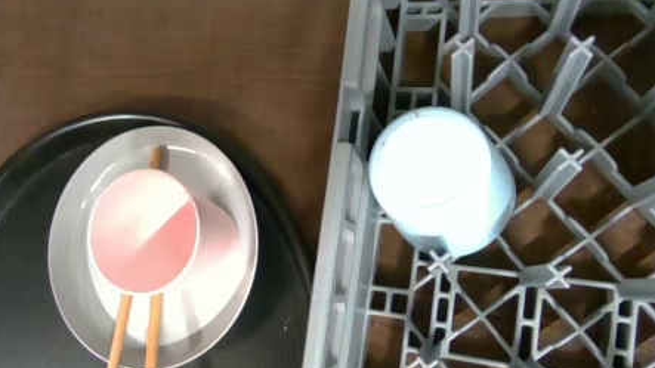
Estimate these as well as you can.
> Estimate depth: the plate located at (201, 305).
about 14.4 in
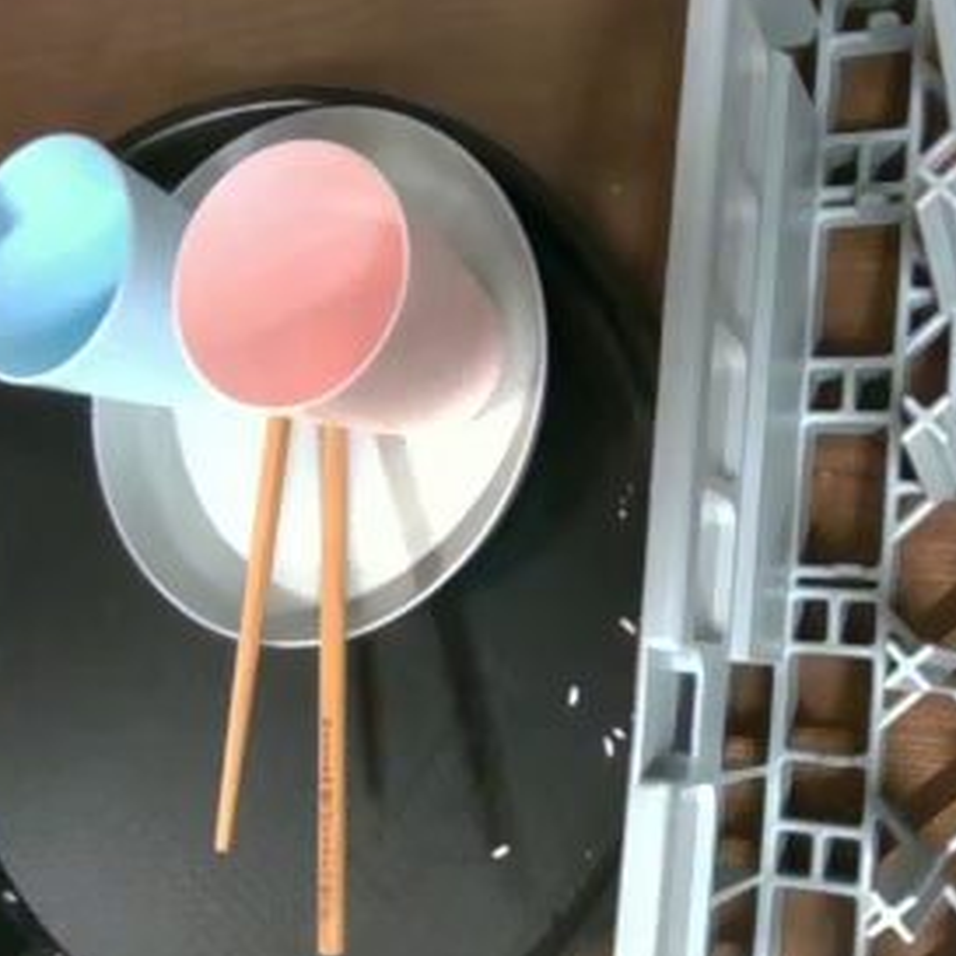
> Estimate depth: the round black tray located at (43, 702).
about 17.7 in
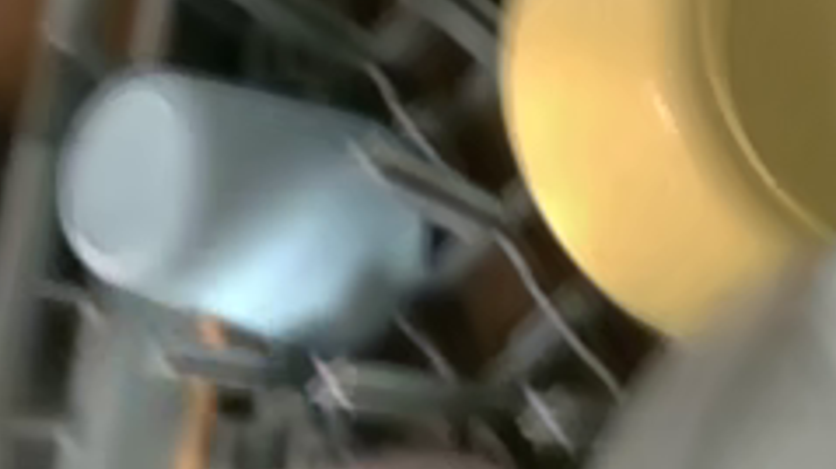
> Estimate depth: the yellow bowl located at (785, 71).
about 8.3 in
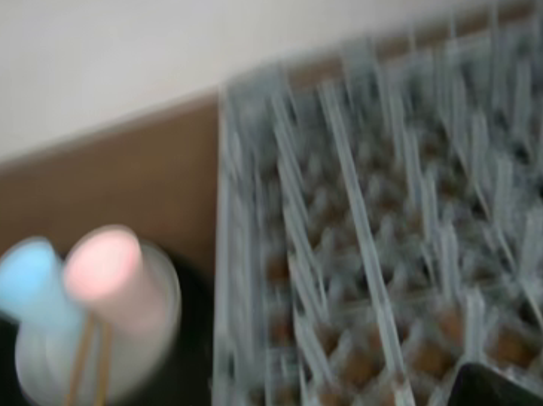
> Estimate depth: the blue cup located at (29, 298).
about 17.5 in
